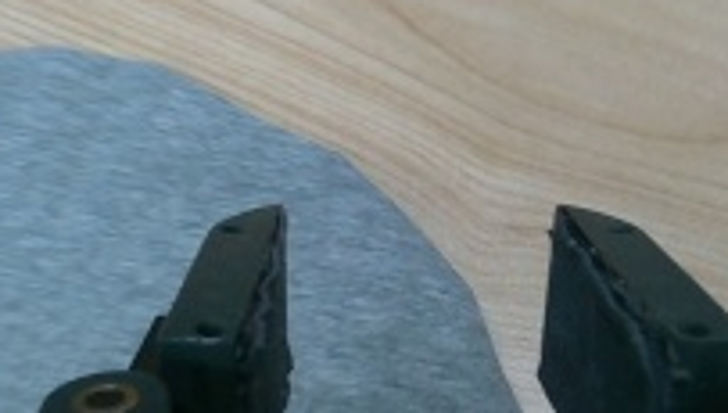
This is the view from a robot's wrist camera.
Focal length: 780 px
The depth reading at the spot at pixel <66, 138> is 171 mm.
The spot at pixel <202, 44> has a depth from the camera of 188 mm.
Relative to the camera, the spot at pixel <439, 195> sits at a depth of 173 mm.
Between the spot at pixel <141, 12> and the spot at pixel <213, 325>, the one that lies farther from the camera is the spot at pixel <141, 12>.
